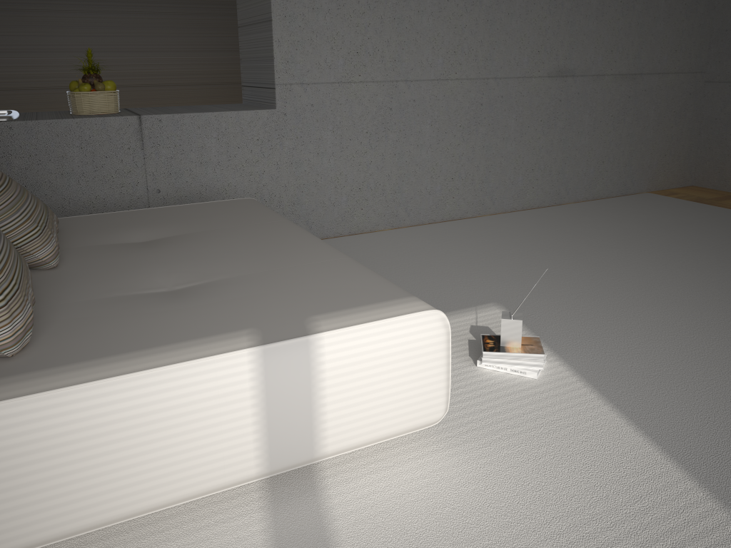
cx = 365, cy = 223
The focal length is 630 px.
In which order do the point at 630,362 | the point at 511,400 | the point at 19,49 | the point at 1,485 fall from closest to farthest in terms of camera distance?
the point at 1,485
the point at 511,400
the point at 630,362
the point at 19,49

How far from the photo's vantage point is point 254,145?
4517mm

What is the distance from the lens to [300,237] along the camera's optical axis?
300cm

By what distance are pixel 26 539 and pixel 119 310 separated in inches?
28.6

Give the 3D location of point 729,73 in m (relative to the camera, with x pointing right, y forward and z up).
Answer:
(3.62, 6.27, 1.49)

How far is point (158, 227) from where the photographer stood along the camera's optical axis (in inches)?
127

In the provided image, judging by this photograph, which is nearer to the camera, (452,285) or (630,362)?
(630,362)

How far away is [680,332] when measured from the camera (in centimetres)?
314

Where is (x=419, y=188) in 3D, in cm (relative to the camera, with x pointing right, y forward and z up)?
(45, 523, 29)

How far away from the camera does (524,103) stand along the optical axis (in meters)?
5.53

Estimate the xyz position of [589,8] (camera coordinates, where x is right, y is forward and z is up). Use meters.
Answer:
(2.00, 5.63, 1.92)

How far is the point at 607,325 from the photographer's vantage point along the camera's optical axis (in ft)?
10.6

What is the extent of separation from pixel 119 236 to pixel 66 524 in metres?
1.65

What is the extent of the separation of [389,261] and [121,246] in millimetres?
1920

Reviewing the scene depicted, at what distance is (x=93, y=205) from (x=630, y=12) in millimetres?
4940

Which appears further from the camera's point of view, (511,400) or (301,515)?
(511,400)

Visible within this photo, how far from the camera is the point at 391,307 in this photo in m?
2.13

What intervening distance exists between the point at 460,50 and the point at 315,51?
126 centimetres

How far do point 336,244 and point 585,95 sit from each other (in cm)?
283

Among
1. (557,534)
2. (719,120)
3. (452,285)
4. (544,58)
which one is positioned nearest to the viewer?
(557,534)

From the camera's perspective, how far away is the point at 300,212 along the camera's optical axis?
4794 mm

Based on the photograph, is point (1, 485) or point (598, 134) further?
point (598, 134)

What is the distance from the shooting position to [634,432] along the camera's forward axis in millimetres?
2300
